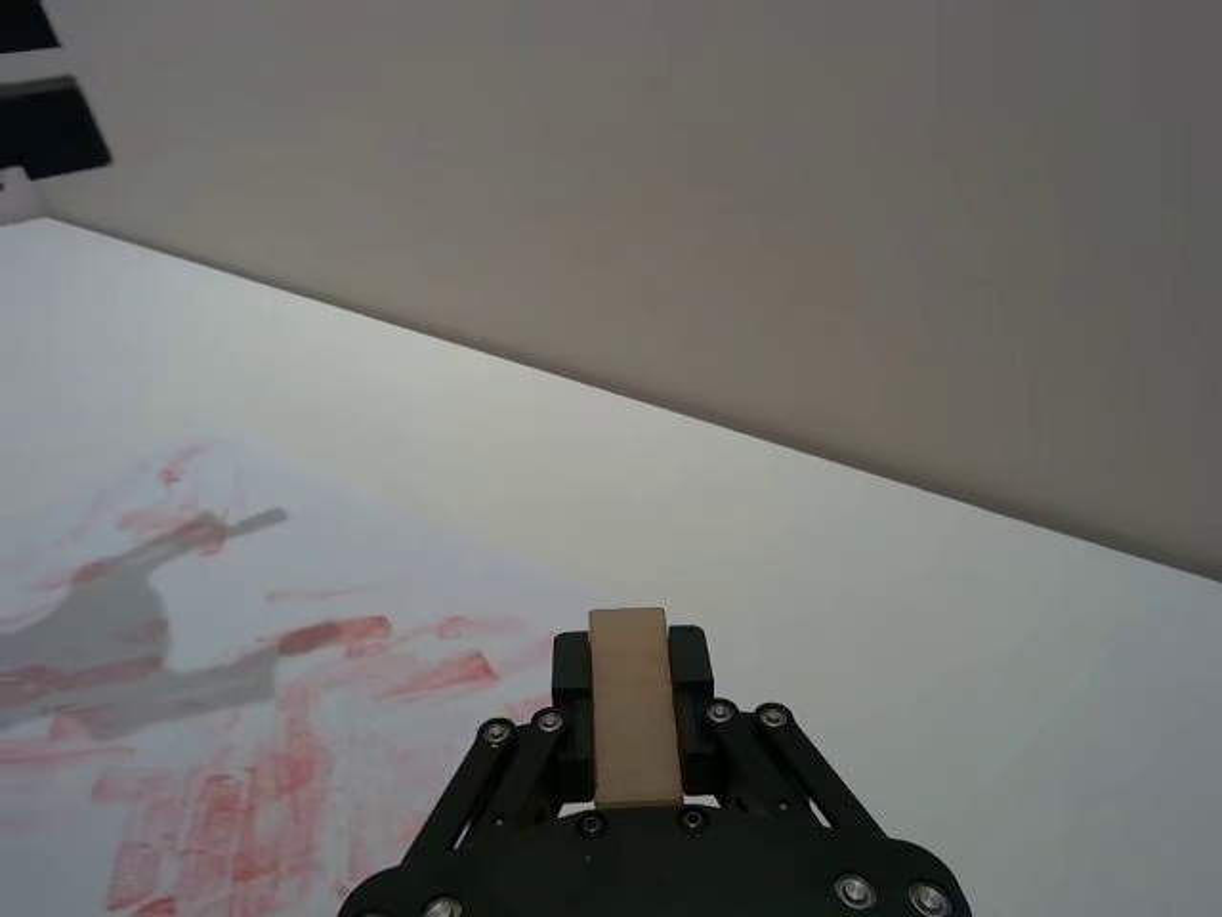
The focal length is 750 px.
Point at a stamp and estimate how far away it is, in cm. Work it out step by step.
Location: (634, 705)
Edge pixels: (595, 709), (675, 705)
Size in pixels = √((675 − 595)² + (709 − 705)²) = 80 px
Real size ≈ 1.6 cm
Depth = focal length × real size / size in pixels = 750 × 1.6 / 80 = 15.0 cm
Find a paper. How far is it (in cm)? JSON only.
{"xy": [212, 767], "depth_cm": 24.4}
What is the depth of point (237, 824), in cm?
22.8
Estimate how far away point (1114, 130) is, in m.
0.290
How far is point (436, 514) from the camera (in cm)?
35.1
